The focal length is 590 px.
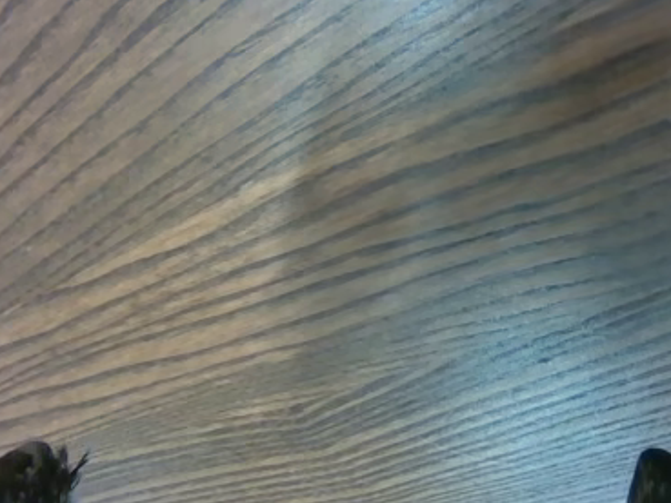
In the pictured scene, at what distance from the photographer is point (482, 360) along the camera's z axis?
0.173 meters

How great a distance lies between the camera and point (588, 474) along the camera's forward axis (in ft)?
0.587

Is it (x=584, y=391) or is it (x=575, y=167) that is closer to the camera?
(x=575, y=167)

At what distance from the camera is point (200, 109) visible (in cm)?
16.7

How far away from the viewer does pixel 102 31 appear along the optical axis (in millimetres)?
166

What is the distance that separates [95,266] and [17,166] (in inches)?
1.58

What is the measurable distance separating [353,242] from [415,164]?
0.030 m

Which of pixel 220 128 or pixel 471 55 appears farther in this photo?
pixel 220 128

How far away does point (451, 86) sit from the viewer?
5.72 inches

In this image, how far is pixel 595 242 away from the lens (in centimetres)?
15.0

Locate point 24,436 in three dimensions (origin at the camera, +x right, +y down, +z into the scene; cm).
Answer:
(-13.1, 7.9, 25.2)

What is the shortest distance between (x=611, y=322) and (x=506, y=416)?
0.146 feet

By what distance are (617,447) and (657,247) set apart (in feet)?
0.214

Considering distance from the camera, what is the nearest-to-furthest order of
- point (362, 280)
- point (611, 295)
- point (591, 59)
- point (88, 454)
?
point (591, 59) → point (611, 295) → point (362, 280) → point (88, 454)

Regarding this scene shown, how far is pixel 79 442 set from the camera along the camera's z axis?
0.243m

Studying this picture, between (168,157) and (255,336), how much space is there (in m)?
0.063

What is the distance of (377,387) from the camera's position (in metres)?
0.189

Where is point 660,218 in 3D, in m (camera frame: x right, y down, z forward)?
(0.081, -0.008, 0.143)

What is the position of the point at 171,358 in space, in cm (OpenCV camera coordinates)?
(-5.7, 3.8, 20.9)

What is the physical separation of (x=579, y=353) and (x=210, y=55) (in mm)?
131

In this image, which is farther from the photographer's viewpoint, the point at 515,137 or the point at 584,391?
the point at 584,391

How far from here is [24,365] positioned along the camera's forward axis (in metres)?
0.233

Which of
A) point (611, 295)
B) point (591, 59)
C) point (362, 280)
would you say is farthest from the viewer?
point (362, 280)
